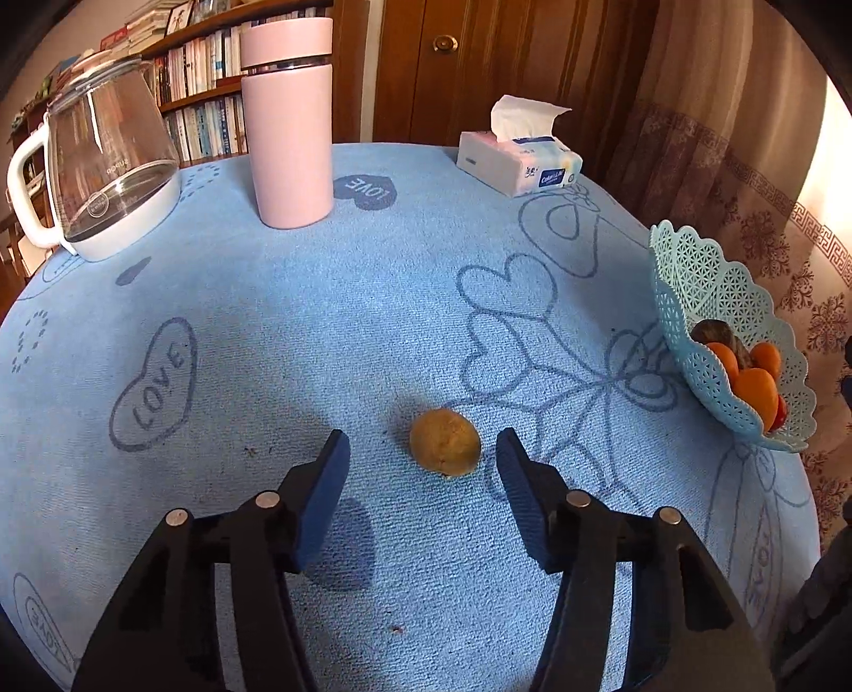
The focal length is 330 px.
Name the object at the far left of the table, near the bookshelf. A glass kettle with a white handle
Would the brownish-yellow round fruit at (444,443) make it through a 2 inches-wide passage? yes
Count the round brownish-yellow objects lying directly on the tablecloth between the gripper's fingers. There is one.
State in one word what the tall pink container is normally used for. Drinking
